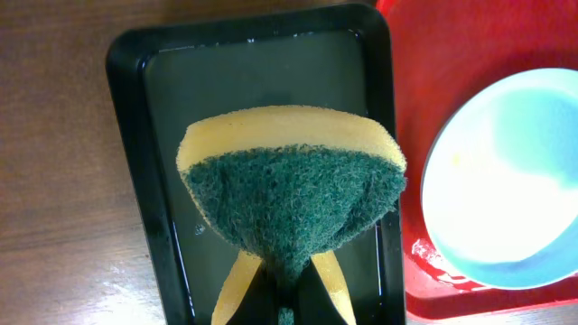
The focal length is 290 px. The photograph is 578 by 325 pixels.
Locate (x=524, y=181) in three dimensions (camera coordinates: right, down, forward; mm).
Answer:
(208, 16, 258)

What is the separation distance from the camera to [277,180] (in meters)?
0.068

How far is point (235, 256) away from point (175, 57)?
0.173 m

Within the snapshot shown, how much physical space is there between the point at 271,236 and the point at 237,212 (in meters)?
0.011

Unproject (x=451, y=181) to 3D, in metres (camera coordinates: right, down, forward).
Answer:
(0.140, 0.016, 0.255)

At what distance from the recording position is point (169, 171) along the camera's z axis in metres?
0.241

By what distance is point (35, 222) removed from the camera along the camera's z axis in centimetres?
24.7

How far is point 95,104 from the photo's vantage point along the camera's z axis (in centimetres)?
23.3

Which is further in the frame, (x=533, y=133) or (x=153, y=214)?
(x=533, y=133)

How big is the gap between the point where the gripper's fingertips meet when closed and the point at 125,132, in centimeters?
16.2

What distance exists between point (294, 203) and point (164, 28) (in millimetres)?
177

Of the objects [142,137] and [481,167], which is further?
[481,167]

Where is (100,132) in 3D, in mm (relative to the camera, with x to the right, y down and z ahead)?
(-155, -25, 237)

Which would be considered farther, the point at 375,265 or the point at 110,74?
the point at 375,265

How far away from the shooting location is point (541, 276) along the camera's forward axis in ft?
0.885

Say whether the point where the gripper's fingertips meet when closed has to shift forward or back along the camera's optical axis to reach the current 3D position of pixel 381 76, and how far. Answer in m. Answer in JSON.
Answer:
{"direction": "forward", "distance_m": 0.118}

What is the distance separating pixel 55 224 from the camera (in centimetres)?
24.9

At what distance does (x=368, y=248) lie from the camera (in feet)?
0.865

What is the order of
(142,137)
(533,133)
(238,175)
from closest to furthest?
(238,175) → (142,137) → (533,133)

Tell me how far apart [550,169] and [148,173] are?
33.9 centimetres

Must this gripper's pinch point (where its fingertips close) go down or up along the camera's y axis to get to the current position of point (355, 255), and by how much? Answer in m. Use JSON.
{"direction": "down", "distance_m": 0.050}

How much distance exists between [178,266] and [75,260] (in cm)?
9.4

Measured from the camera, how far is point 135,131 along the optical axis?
211 millimetres

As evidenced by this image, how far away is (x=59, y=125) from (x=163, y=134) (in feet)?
0.280

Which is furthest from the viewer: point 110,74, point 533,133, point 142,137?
point 533,133

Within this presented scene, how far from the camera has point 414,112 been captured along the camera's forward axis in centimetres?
24.4

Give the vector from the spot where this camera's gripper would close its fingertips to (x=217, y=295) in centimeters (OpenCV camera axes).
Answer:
(-6.5, 8.6, 16.9)
